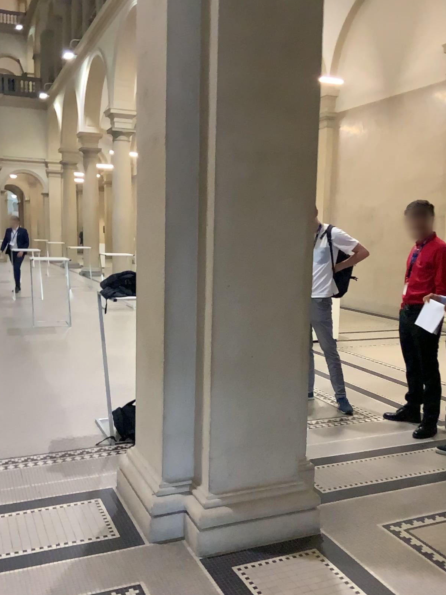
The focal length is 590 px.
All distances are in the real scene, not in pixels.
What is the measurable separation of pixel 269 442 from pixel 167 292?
96 centimetres

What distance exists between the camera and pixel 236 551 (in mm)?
2942

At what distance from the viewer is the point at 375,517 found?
331 centimetres

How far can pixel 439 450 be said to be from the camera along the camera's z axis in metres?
4.32

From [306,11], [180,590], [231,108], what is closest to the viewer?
[180,590]

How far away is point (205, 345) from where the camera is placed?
9.72 ft

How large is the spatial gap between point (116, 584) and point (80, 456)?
1.57 meters

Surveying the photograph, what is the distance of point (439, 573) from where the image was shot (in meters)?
2.78

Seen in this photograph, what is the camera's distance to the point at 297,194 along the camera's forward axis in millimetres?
3157

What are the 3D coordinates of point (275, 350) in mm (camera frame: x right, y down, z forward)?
(271, 276, 3068)

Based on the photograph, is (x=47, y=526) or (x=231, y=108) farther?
(x=47, y=526)

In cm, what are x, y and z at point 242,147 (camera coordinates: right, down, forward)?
(9, -72, 287)

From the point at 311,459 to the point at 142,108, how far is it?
2.58 metres

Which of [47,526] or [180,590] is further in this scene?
[47,526]

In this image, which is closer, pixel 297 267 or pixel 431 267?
pixel 297 267

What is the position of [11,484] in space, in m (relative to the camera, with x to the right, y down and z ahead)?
(-1.31, 1.15, 3.64)

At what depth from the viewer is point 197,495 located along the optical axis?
3082 mm

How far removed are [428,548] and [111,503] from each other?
1.74m

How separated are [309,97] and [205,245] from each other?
1011 mm

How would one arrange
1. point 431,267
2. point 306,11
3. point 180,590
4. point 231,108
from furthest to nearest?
point 431,267
point 306,11
point 231,108
point 180,590

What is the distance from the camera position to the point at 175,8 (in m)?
2.94

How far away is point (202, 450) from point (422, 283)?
2.53m

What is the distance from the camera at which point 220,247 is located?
2.88 m
